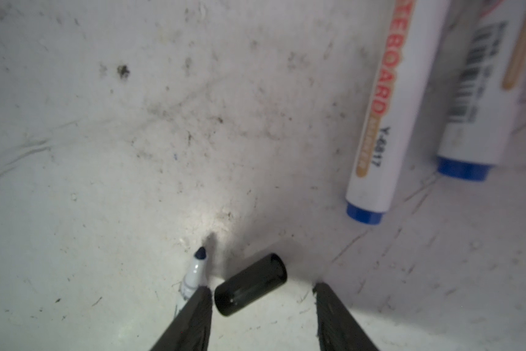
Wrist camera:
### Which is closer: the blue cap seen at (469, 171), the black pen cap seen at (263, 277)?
blue cap

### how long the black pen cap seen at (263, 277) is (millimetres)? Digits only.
35

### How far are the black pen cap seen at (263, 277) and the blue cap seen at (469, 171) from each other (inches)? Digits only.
3.1

